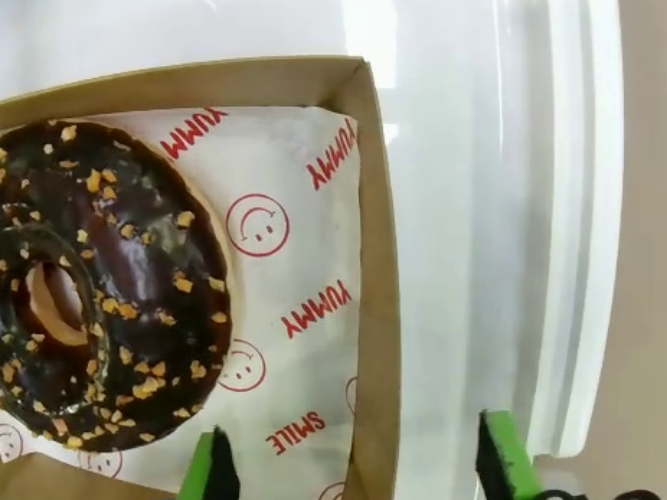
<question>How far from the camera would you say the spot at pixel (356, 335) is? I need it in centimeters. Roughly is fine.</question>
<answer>Estimated at 15 cm.</answer>
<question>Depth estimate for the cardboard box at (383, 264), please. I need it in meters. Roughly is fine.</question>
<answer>It's 0.12 m away.</answer>
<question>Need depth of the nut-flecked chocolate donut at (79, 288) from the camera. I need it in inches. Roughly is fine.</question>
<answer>Depth: 4 in.</answer>
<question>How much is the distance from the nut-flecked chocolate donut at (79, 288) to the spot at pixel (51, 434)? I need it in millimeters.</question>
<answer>Just about 47 mm.</answer>
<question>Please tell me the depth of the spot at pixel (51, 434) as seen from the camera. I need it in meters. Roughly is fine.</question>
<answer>About 0.12 m from the camera.</answer>
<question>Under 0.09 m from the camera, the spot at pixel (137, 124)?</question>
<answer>nope</answer>
